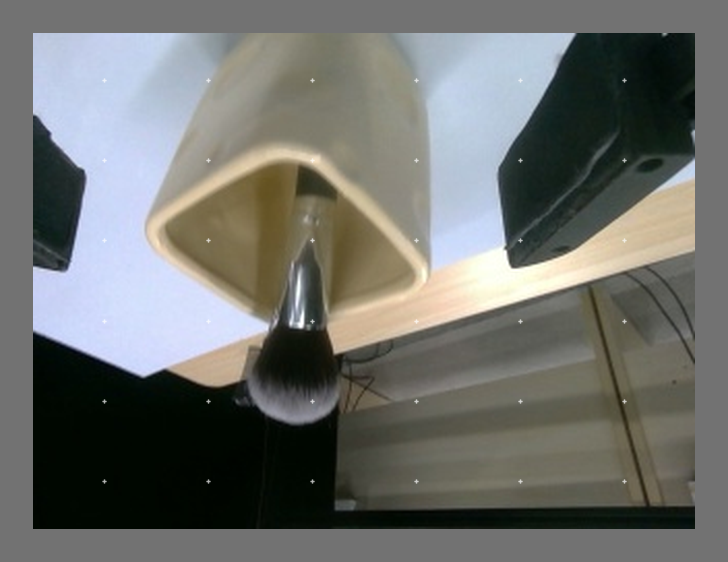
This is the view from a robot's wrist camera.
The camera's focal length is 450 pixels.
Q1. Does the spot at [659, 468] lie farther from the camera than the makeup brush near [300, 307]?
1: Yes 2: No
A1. 1

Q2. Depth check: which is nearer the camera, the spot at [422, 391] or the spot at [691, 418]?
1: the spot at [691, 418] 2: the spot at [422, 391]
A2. 1

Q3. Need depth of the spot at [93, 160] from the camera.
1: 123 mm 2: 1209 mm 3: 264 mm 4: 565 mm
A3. 3

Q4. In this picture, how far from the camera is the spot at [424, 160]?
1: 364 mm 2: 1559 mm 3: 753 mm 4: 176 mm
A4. 4

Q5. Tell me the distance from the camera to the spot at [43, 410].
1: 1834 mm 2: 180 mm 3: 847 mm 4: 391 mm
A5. 3

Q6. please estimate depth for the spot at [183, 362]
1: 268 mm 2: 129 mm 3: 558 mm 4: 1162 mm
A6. 3

